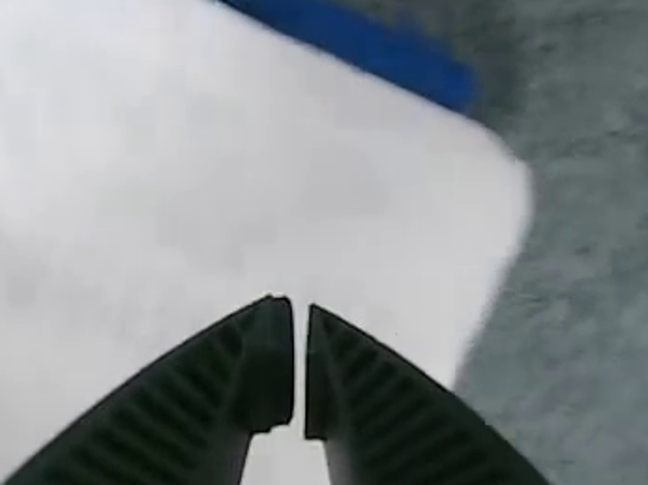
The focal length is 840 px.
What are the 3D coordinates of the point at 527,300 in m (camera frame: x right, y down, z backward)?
(0.058, 0.016, -0.239)

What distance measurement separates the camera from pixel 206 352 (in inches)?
4.74

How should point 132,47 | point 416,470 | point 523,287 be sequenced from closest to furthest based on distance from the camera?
point 416,470 < point 132,47 < point 523,287

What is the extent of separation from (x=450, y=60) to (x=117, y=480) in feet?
0.501

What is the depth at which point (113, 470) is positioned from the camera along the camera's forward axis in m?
0.097

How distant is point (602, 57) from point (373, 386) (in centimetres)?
15.2

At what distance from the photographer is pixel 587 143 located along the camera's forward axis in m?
0.233

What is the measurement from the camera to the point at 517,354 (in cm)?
24.2

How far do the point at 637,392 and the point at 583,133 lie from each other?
0.260 ft

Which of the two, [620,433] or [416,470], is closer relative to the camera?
[416,470]

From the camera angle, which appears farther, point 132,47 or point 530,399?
point 530,399

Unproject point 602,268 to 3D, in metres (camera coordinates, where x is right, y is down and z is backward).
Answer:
(0.080, 0.008, -0.241)

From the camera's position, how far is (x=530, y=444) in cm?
24.9

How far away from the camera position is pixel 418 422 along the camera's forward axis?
0.350ft

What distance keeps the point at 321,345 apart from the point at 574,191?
13.4 centimetres

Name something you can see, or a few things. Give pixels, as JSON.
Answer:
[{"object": "white shirt", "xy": [111, 205]}]

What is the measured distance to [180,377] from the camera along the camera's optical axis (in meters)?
0.115

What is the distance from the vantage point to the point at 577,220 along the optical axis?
23.7cm
